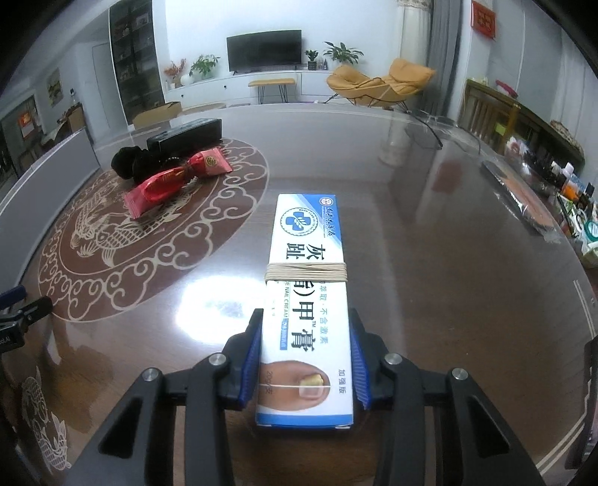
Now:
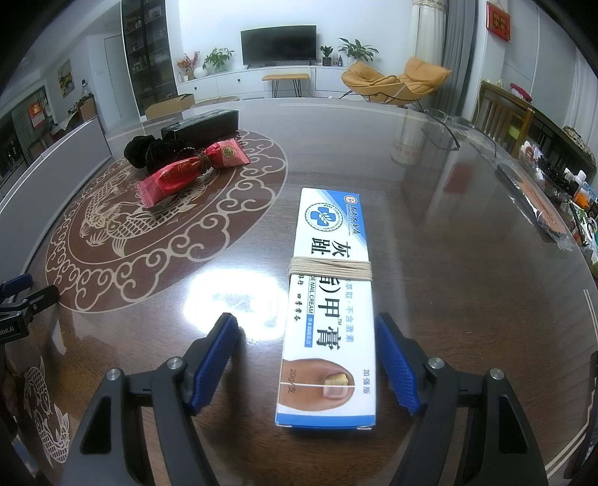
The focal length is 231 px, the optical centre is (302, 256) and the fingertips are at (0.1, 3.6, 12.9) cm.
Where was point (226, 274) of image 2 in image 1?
[209, 281]
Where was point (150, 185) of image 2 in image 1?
[137, 196]
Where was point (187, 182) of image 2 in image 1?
[172, 192]
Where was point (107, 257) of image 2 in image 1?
[97, 268]
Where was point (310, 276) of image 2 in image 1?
[284, 281]
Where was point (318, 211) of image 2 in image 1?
[293, 216]
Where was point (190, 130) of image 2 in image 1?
[175, 140]
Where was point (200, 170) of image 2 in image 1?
[185, 179]
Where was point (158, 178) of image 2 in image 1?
[144, 189]
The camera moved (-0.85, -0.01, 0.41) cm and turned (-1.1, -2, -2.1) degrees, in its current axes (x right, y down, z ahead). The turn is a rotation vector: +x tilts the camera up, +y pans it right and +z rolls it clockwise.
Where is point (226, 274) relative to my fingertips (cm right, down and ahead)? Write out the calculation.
In image 1: (209, 281)
Lens distortion: small
Without the rotation = (209, 281) rotated by (1.1, 2, 2.1) degrees = (218, 273)
Shift in x = 218 - 226 = -8 px, too small to triangulate
Depth ≈ 14.4 cm
Right of the camera ≈ -5.0 cm
Down from the camera ≈ 1.2 cm
Offset = (right, down, depth) - fingertips = (-5.0, 1.2, 14.4) - (0.1, 3.6, 12.9) = (-5.1, -2.4, 1.5) cm
Between the fingers? no
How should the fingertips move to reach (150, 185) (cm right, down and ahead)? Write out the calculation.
In image 1: (137, 196)
Lens distortion: too large to triangulate
Depth ≈ 17.2 cm
Right of the camera ≈ -14.0 cm
Down from the camera ≈ -6.6 cm
Offset = (right, down, depth) - fingertips = (-14.0, -6.6, 17.2) - (0.1, 3.6, 12.9) = (-14.1, -10.2, 4.3) cm
Between the fingers? no
